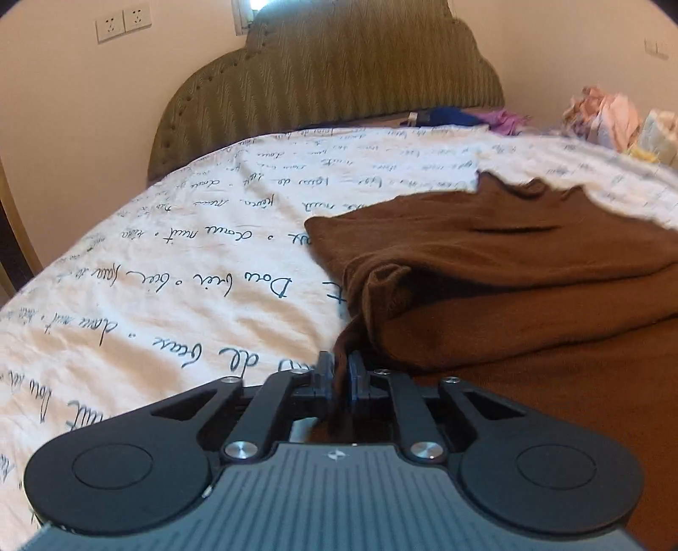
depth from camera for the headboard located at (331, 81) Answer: 38.3 inches
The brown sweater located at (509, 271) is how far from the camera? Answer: 7.2 inches
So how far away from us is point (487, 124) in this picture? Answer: 33.8 inches
